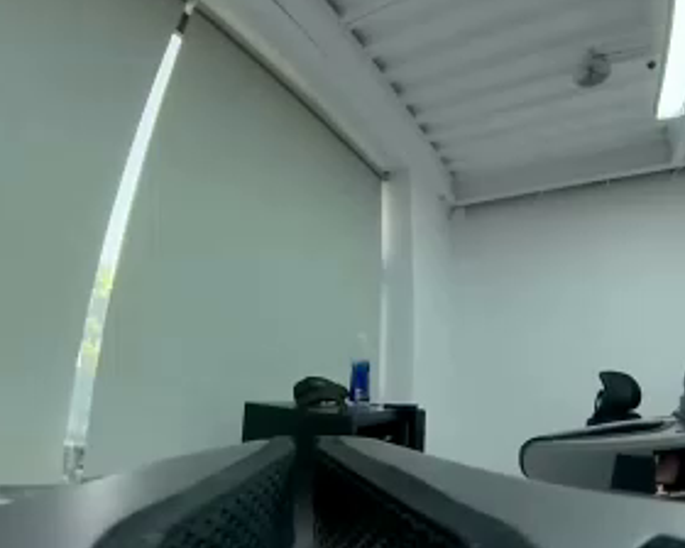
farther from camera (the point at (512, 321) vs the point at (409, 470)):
The point at (512, 321).
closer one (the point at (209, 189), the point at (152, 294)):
The point at (152, 294).
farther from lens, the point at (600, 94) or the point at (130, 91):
The point at (600, 94).
